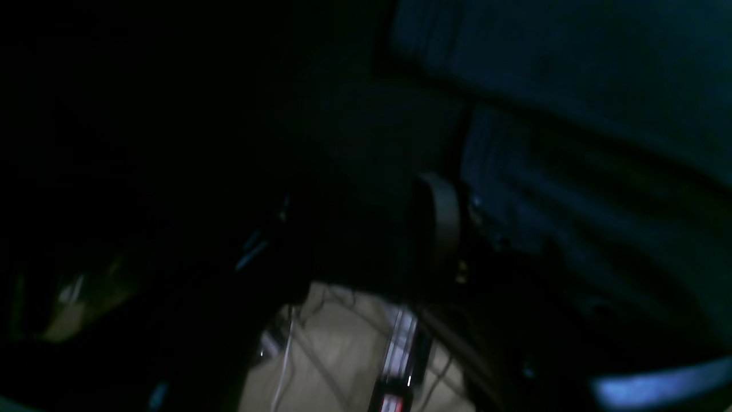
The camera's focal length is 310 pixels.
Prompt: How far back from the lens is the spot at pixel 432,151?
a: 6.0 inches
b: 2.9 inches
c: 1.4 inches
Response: a: 6.0 inches

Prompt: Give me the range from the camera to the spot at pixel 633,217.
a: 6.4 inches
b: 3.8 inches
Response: a: 6.4 inches

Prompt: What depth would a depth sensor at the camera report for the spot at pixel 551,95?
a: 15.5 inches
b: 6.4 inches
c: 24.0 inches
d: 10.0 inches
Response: b: 6.4 inches

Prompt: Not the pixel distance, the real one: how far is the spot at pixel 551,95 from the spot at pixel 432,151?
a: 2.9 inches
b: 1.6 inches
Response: a: 2.9 inches

